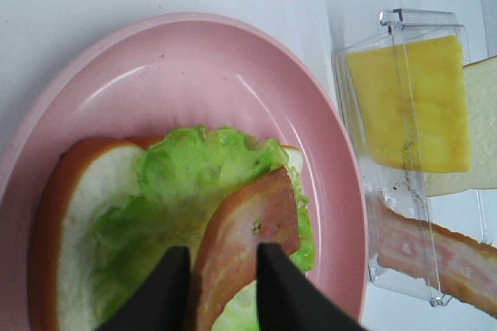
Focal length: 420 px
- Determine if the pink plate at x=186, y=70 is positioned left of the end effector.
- yep
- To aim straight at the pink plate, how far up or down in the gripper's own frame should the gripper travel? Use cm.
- up: 4.4 cm
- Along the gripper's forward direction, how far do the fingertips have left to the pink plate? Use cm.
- 9.4 cm
